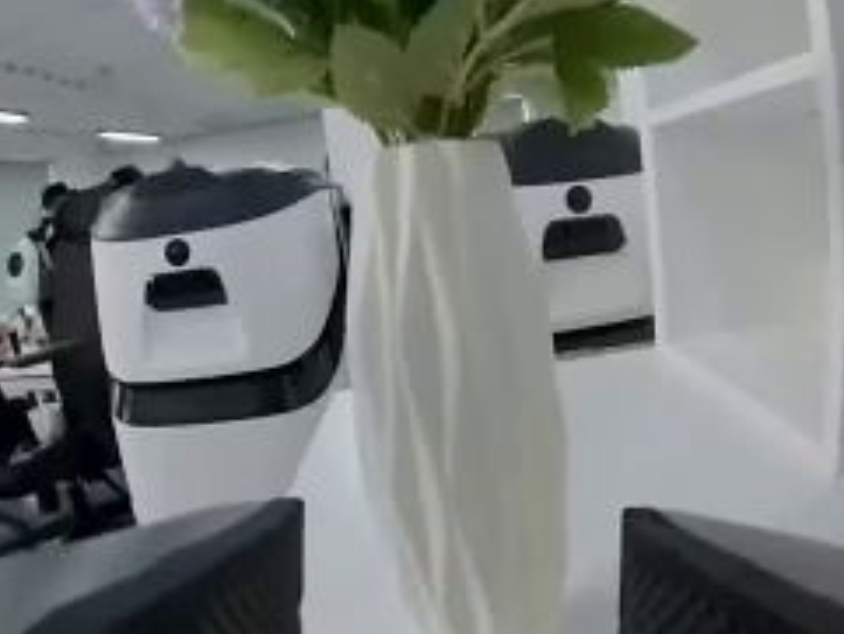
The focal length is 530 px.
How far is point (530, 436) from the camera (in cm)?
17.3
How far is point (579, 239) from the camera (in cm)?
102.5
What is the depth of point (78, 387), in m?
1.24
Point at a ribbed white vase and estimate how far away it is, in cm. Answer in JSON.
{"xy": [460, 418], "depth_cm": 16.5}
